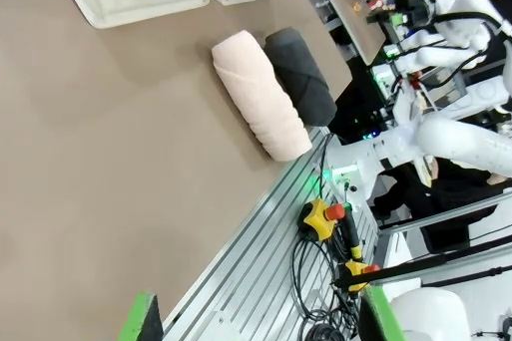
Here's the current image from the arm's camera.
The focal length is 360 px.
- Quick check: the towels wider than 10 cm? Return a boolean.
- false
- Distance of the towels from the lens (cm)?
- 52.2 cm
- How much length does the towels have (cm)?
- 21.1 cm
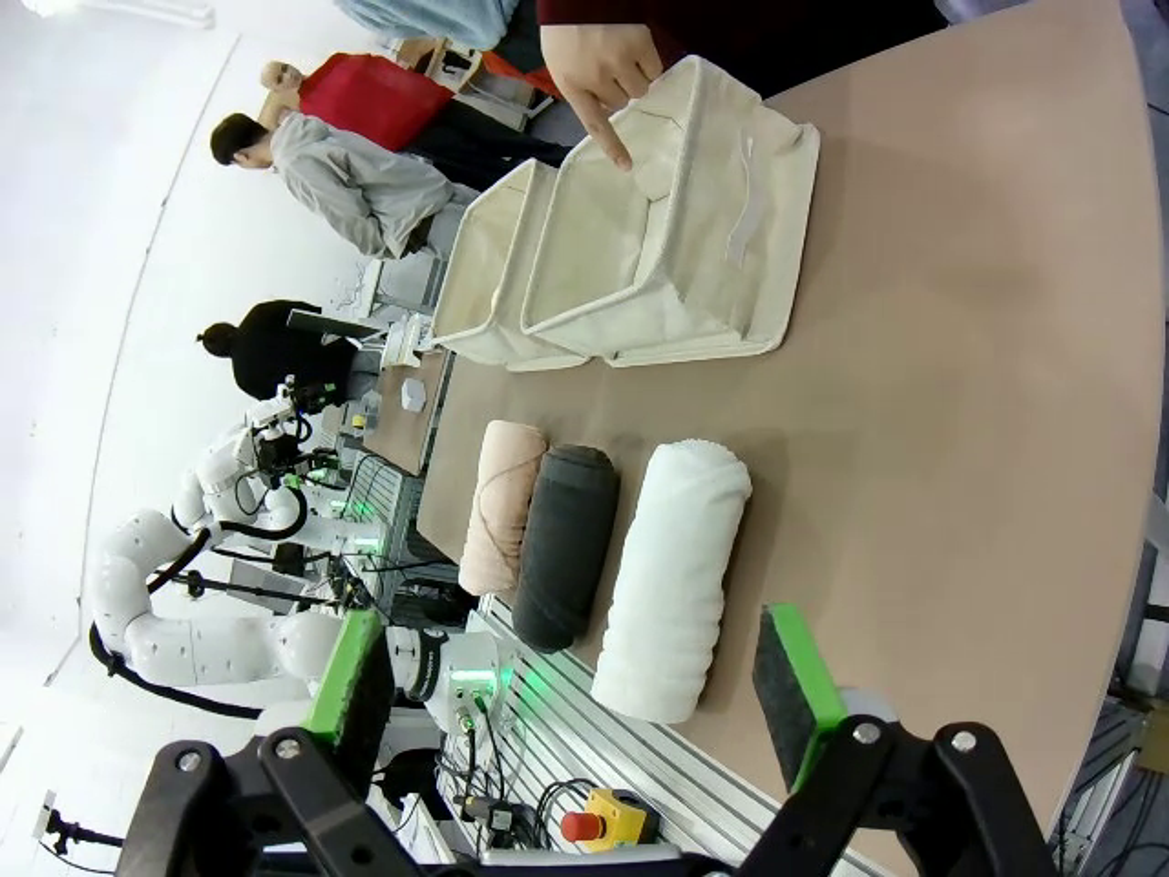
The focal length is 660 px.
- Quick check: the white towel near <671, 574> wider than 10 cm? Return a boolean.
- false
- Distance of the grey towel near <563, 543> from the lens (cm)?
- 63.3 cm
- How much length does the white towel near <671, 574> have (cm)?
- 21.4 cm
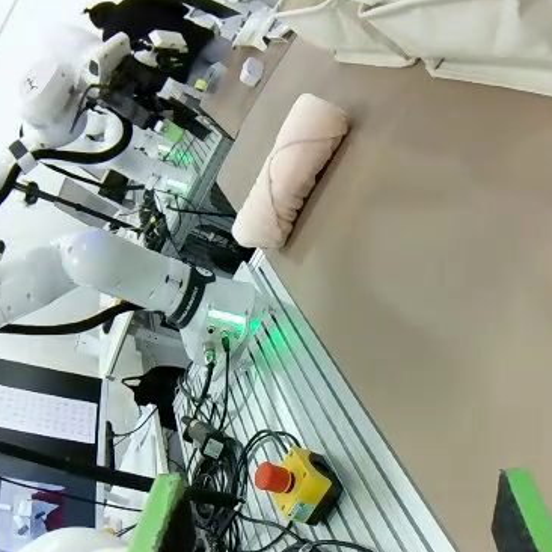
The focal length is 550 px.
- Distance of the towel from the lens (cm)?
- 67.4 cm
- How much length does the towel have (cm)?
- 21.9 cm
